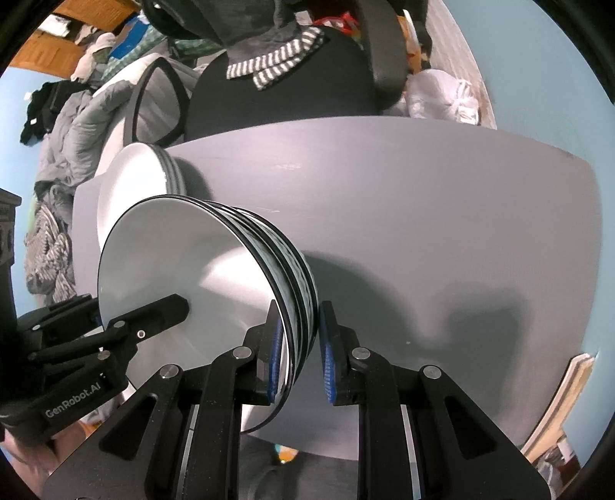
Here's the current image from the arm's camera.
(1) Along the viewing direction, how far away is the black chair at 291,92, in inches? Round it.
Solution: 17 inches
(2) How far off is the surface at 348,51 from whoever took this picture, in inches? Round it.
Solution: 15 inches
(3) Tell me the depth offset from the surface at 346,240 to the striped cloth at 277,64. (Unit: inches) Round it.
Solution: 9 inches
(4) Need to know how much deeper the surface at 192,117 is than the surface at 102,286. (Unit: inches) Round it.
Solution: 16 inches
(5) So how far away from us is the surface at 301,175 in this picture, in inches? Round it.
Solution: 8 inches
(6) distance camera the surface at 449,266
(Unit: inches) Round it.
Solution: 7 inches
